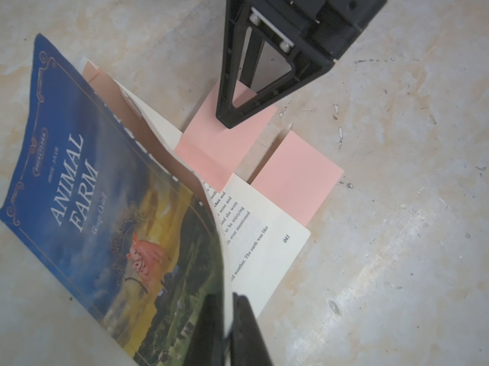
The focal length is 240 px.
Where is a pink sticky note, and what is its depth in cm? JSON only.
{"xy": [296, 179], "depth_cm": 18.2}
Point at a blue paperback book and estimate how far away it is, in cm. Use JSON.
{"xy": [117, 228], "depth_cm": 18.1}
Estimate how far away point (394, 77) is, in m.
0.199
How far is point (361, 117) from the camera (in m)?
0.193
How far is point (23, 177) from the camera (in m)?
0.195
